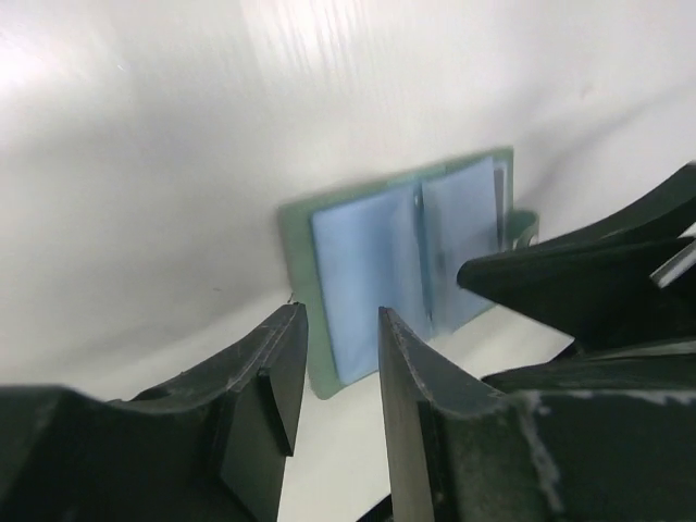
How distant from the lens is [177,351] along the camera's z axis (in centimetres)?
18.1

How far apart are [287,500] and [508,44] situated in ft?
0.930

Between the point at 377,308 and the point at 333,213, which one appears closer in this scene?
the point at 333,213

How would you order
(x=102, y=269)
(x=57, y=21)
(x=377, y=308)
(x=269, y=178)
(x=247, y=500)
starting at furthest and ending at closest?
(x=377, y=308) → (x=269, y=178) → (x=102, y=269) → (x=57, y=21) → (x=247, y=500)

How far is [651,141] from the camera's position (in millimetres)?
362

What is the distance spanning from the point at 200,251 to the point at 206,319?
0.030m

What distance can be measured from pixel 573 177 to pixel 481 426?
12.51 inches

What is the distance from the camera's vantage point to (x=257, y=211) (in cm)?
18.3

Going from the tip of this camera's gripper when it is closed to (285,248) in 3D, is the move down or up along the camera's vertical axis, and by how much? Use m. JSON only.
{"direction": "up", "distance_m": 0.024}

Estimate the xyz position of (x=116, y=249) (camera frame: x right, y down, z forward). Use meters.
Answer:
(-0.086, -0.006, 0.158)

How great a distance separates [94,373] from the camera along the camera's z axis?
6.51 inches

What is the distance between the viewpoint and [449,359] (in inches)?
10.98

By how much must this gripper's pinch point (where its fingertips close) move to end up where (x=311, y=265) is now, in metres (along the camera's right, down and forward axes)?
(-0.013, -0.016, 0.053)

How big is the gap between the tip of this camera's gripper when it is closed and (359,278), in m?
0.070

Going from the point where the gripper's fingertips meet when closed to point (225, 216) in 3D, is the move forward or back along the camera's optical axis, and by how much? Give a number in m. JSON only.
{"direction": "forward", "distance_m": 0.027}

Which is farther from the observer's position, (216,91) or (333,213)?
(333,213)

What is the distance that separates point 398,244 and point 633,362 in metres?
0.118

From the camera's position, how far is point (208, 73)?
0.160m

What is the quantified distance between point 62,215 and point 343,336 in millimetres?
133

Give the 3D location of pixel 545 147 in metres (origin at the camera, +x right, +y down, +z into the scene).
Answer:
(0.130, -0.079, 0.280)

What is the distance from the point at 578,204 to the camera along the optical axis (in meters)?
0.319

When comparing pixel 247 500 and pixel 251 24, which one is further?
pixel 251 24

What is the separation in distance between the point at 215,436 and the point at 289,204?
0.140 meters

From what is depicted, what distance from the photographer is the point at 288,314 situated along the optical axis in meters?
0.131

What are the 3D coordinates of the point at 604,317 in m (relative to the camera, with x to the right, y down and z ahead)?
(0.127, 0.025, 0.210)

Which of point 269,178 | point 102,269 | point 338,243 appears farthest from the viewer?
point 338,243

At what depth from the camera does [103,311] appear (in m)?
0.162
